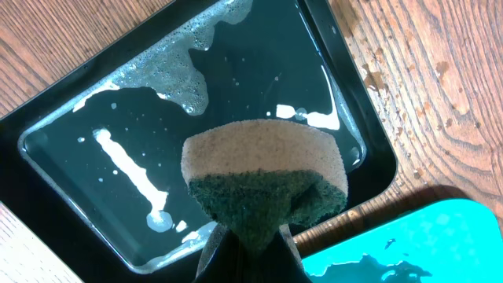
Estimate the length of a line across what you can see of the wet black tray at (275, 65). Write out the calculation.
Physical size ~ 26.8 cm
Edges: (18, 215), (353, 63)
Size in the image = sqrt((353 - 18)**2 + (215 - 63)**2) = 368 px
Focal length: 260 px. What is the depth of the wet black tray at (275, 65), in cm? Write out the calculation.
Depth = focal length * physical size / size in the image = 260 * 26.8 / 368 = 18.9 cm
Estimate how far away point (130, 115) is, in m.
0.21
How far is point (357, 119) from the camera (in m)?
0.20
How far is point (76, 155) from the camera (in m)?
0.22
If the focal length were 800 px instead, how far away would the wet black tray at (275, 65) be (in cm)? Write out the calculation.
Depth = focal length * physical size / size in the image = 800 * 26.8 / 368 = 58.3 cm
